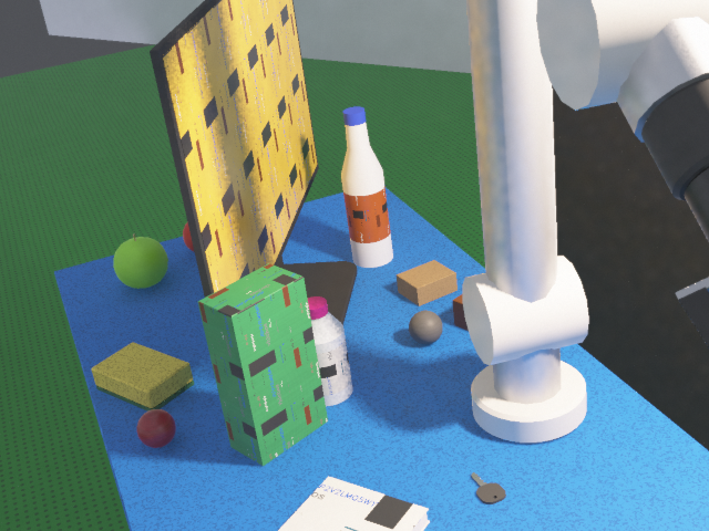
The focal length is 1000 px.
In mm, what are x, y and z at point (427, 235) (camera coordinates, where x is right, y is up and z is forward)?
(111, 47, 1536)

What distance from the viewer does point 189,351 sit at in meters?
1.319

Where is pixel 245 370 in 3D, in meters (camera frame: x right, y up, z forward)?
(-0.112, -0.107, 1.029)

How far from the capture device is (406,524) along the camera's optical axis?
0.952 m

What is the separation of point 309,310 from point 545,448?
298 mm

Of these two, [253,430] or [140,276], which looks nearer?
[253,430]

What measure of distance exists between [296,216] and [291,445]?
0.430m

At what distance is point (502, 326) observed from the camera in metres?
1.002

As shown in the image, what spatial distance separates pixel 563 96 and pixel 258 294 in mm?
466

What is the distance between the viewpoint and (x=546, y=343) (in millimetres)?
1024

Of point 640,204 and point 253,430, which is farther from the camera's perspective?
point 640,204

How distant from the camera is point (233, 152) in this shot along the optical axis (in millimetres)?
1148

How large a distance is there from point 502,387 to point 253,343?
27.2cm

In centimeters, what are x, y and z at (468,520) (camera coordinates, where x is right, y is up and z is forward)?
(11.0, -24.7, 97.0)

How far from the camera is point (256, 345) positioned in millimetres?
1032

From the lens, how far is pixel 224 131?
111.8 centimetres

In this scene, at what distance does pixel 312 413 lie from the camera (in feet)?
3.672

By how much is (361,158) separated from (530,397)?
47.6 centimetres

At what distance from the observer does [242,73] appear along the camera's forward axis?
3.936 ft

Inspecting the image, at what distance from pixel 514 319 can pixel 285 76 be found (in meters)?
0.583
